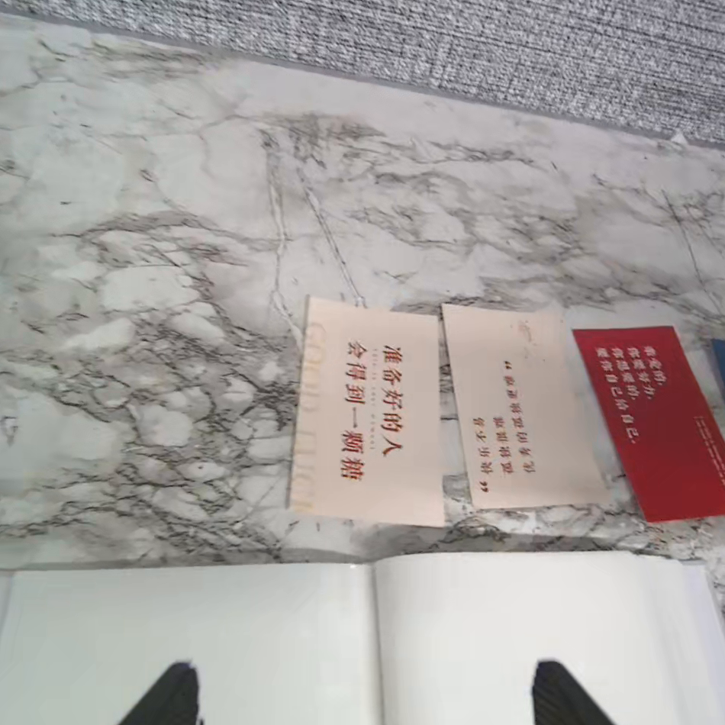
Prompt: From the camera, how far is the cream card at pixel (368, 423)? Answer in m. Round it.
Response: 0.31 metres

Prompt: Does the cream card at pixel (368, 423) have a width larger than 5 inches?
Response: no

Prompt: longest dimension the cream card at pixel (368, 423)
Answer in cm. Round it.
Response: 13 centimetres

